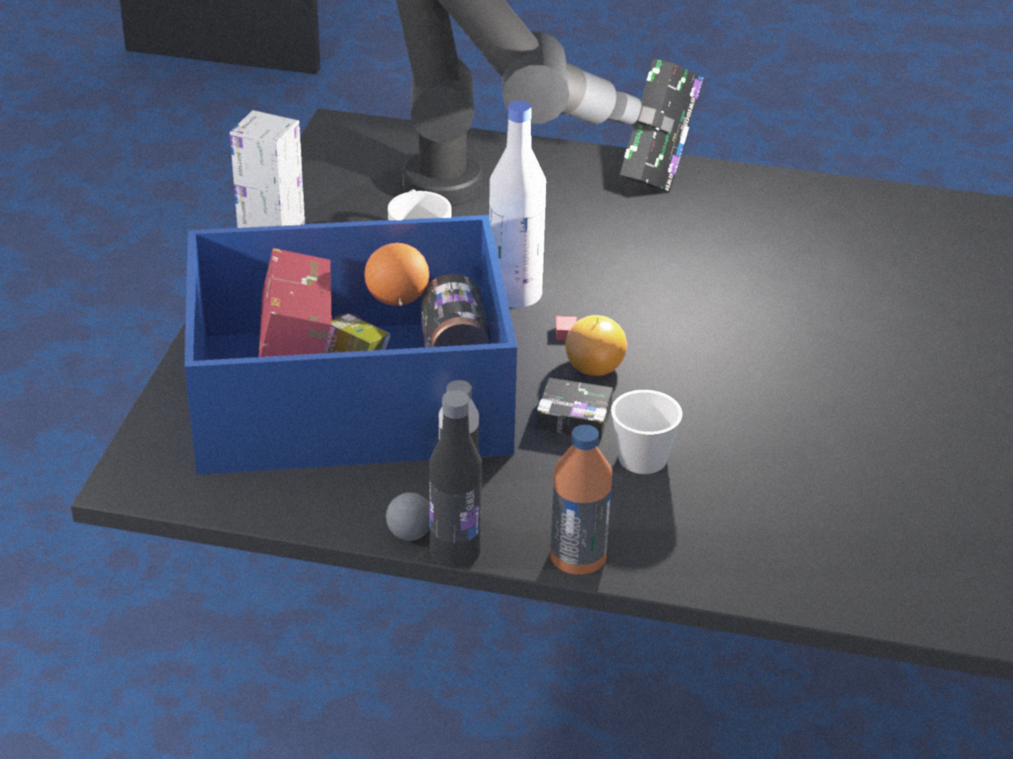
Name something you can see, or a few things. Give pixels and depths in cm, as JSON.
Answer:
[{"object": "box", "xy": [573, 406], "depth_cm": 237.1}, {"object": "block", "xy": [564, 326], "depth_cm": 253.0}]

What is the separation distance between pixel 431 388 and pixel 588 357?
266 mm

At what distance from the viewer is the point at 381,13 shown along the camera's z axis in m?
4.854

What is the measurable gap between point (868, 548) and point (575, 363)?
0.473 m

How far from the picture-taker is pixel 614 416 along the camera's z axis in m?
2.284

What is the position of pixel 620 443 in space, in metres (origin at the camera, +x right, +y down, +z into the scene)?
(0.142, 0.080, 2.299)

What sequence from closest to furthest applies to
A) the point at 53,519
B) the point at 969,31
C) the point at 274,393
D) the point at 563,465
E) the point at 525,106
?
the point at 563,465 → the point at 274,393 → the point at 525,106 → the point at 53,519 → the point at 969,31

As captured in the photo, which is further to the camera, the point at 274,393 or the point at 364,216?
the point at 364,216

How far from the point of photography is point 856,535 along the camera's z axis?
223.1cm

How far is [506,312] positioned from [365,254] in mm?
275

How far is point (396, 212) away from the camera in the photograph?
268.5 centimetres

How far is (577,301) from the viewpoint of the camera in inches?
102.79

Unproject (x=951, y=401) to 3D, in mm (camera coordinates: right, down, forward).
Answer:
(592, 30, 2444)

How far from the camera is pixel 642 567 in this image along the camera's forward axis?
217.8 centimetres

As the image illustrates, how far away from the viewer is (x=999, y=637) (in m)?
2.098

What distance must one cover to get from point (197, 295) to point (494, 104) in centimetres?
221.5

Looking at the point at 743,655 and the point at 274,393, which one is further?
the point at 743,655

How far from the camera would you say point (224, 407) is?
2237mm
